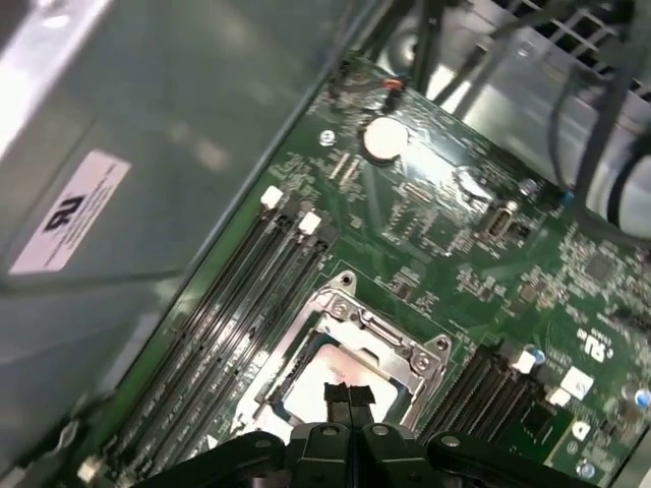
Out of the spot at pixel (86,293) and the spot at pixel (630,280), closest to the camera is the spot at pixel (86,293).
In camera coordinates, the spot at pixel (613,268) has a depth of 19.8 cm.
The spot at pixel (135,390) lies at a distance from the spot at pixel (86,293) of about 10.1 cm.
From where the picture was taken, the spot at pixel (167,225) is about 13.9 cm away.
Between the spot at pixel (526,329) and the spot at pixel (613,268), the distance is 5.4 cm.
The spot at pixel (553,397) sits 17.8 cm from the camera.
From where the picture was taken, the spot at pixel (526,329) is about 19.8 cm away.
